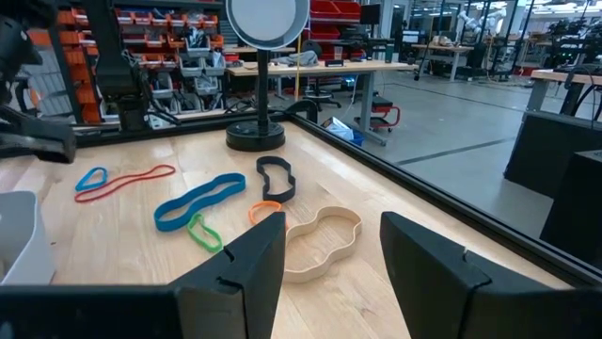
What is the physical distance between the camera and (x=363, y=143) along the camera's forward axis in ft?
9.447

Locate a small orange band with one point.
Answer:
[265,212]

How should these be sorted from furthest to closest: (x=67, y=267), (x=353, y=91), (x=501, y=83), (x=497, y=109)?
(x=501, y=83) > (x=497, y=109) > (x=353, y=91) > (x=67, y=267)

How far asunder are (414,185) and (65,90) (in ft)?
8.422

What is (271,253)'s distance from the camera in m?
0.081

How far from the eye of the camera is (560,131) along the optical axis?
193.0 cm

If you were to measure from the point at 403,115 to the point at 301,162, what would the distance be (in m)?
3.543

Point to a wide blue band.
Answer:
(200, 200)

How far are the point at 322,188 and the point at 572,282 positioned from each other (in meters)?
0.302

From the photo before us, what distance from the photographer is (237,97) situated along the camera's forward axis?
8.715 ft

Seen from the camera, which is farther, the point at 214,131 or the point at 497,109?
the point at 497,109

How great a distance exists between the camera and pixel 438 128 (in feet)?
10.939

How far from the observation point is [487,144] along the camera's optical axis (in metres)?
2.917

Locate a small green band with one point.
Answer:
[201,231]

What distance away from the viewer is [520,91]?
202.90 inches

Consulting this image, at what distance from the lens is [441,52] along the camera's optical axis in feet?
16.973

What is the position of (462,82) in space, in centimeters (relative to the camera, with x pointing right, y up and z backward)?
(281.6, 155.6, -536.4)

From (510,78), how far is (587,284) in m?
5.940

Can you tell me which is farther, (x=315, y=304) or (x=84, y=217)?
(x=84, y=217)

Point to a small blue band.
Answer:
(91, 177)

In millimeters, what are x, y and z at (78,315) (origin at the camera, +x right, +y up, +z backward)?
(-27, -17, -36)

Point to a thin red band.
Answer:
(132, 178)
